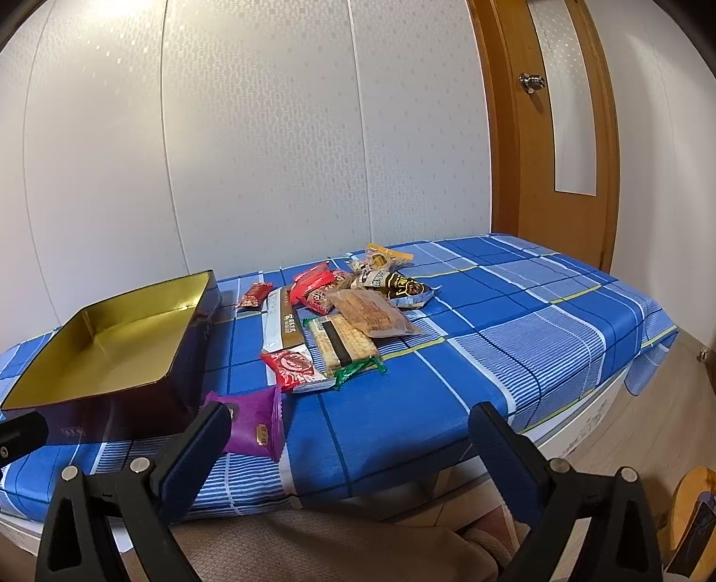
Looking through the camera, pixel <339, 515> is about 20.8 cm away.
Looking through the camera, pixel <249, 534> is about 13.4 cm away.
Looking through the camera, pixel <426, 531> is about 25.3 cm away.
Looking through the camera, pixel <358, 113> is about 53.2 cm away.
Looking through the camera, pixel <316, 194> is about 56.8 cm away.
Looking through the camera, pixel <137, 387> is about 15.8 cm away.
